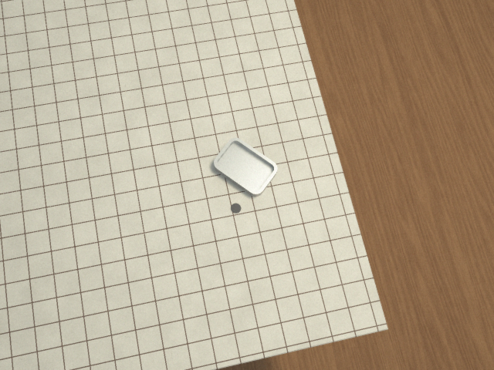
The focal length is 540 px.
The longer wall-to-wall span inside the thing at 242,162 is 11 cm.
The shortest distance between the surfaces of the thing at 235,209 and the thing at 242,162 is 3 cm.
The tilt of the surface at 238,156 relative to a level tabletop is 0°.
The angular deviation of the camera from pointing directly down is 18°.
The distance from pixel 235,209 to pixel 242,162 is 11 cm.
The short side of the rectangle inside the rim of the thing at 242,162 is 7 cm.
